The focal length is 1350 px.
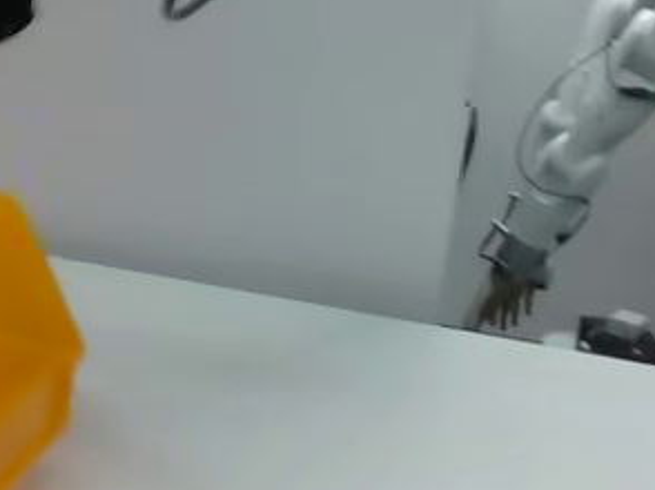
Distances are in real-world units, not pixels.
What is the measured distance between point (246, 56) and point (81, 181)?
0.140 m

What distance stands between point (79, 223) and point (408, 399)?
289mm

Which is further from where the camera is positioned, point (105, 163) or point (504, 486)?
point (105, 163)

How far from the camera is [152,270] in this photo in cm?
90.5

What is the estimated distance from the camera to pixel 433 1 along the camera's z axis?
0.845 m

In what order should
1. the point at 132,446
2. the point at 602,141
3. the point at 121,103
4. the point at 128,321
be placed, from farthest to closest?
the point at 602,141 → the point at 121,103 → the point at 128,321 → the point at 132,446

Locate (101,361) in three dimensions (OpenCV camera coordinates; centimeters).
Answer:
(-11.9, 6.2, 71.1)

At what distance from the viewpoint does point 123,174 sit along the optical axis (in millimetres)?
887

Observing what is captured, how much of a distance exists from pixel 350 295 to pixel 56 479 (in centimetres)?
35.4

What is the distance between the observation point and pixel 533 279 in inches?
84.02

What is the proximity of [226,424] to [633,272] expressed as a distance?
2039mm

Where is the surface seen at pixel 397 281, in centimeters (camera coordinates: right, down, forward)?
(4.5, 2.4, 89.4)

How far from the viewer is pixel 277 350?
0.764 m

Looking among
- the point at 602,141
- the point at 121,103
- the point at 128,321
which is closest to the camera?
the point at 128,321

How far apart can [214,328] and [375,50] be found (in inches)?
8.17

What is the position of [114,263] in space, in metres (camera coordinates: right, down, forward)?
(-0.143, 0.013, 0.905)

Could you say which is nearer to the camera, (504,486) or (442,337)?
(504,486)

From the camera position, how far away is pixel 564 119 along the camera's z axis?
206.2 cm

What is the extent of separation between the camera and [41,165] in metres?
0.891

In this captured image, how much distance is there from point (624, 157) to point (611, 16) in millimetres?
431

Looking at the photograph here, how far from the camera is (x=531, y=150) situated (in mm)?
2118

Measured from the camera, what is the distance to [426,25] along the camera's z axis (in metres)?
0.849
